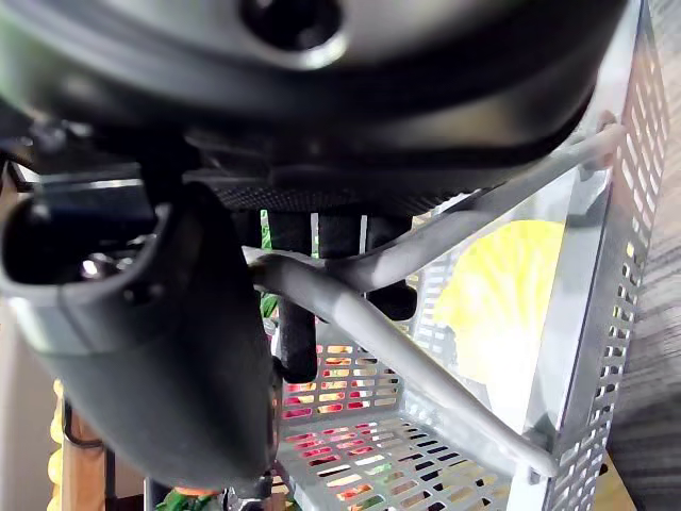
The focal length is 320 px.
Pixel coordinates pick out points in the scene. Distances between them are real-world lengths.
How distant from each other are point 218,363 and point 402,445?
283mm

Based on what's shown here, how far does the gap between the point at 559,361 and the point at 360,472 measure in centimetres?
16.9

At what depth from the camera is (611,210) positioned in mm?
133

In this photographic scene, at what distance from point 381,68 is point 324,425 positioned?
31.8 cm

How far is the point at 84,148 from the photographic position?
0.042m

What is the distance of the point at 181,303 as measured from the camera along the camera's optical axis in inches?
1.78

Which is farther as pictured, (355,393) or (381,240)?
(355,393)

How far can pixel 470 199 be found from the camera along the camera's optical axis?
102 mm

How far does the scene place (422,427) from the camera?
0.314 meters

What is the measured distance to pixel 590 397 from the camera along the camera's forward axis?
0.159 meters

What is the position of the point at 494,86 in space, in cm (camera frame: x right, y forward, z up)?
(2.1, 4.5, 2.4)

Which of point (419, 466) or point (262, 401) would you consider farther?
point (419, 466)

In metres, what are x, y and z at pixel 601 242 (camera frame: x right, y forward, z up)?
(0.106, 0.133, 0.007)

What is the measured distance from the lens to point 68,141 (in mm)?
41

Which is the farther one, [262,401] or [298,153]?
[262,401]

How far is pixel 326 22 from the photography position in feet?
0.116

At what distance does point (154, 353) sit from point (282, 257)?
0.050m
